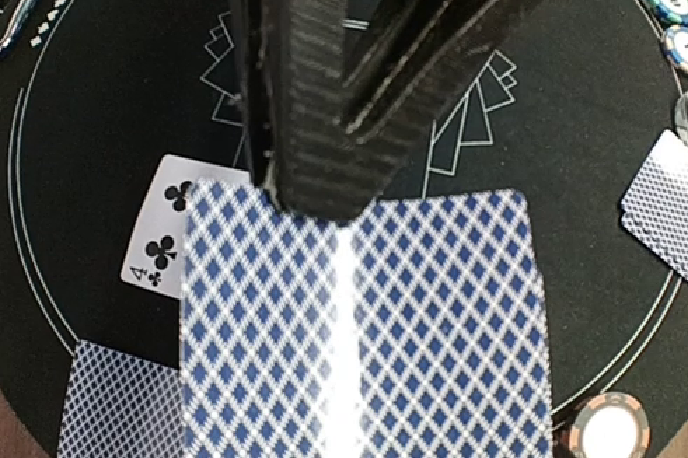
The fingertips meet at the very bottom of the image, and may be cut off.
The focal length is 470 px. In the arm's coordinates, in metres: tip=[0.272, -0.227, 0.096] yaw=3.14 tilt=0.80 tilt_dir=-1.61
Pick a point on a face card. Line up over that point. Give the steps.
Face card: at (153, 259)
Spot straight below the gripper: (387, 447)
Gap right in the picture ≈ -0.099 m
Gap up in the picture ≈ 0.061 m
Picture right, in the arm's axes = (cos(yaw), sin(yaw)) = (cos(3.14), sin(3.14)) = (-1.000, 0.002)
Picture up, in the arm's axes = (-sin(yaw), cos(yaw)) = (-0.002, -1.000)
Move = gap right · picture right + gap up · picture up = -0.099 · (-1.000, 0.002) + 0.061 · (-0.002, -1.000) = (0.099, -0.061) m
Goal = tip + move = (0.272, -0.227) + (0.099, -0.061) = (0.371, -0.288) m
Distance to move = √(0.099² + (-0.061)²) = 0.116 m
Lined up already (within 0.02 m)? 0.116 ≥ 0.02, so no
